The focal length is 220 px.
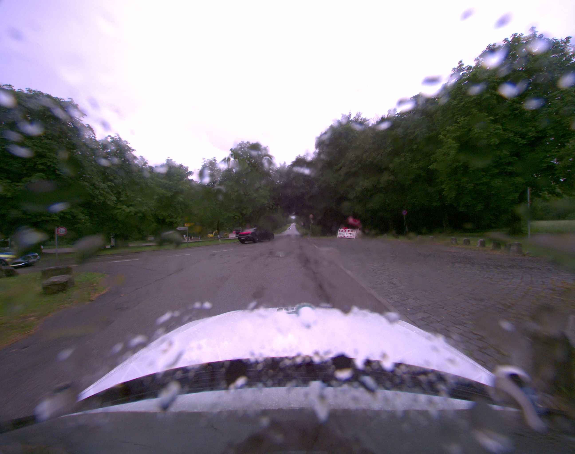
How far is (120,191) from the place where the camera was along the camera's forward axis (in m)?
26.9

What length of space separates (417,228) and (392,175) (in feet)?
46.6

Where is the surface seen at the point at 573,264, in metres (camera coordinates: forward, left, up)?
(7.24, -9.49, -1.27)

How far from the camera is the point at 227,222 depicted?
38.0 m

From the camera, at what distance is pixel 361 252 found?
1178cm

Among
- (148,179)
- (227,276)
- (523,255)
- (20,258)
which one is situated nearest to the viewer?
(227,276)

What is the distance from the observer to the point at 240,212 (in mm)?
37544

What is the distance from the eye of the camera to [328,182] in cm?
3400

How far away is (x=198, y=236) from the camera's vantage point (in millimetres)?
77809

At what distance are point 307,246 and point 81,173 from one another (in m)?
26.3

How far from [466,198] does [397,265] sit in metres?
17.4

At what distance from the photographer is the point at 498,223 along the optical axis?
3109cm

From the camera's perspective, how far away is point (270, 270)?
7515 millimetres

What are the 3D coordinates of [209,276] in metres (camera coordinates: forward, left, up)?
(7.06, 2.71, -1.66)

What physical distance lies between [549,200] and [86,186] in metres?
49.5

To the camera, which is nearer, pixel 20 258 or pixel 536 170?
pixel 20 258

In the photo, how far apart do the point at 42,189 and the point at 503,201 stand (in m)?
39.5

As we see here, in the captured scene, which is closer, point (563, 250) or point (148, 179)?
point (563, 250)

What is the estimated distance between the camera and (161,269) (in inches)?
383

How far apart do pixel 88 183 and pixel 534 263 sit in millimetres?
33949

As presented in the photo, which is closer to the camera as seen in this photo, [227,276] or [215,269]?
[227,276]

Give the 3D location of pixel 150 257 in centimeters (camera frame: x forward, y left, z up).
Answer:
(1439, 944, -211)

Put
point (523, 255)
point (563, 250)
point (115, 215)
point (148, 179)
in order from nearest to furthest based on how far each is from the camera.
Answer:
point (523, 255) < point (563, 250) < point (115, 215) < point (148, 179)
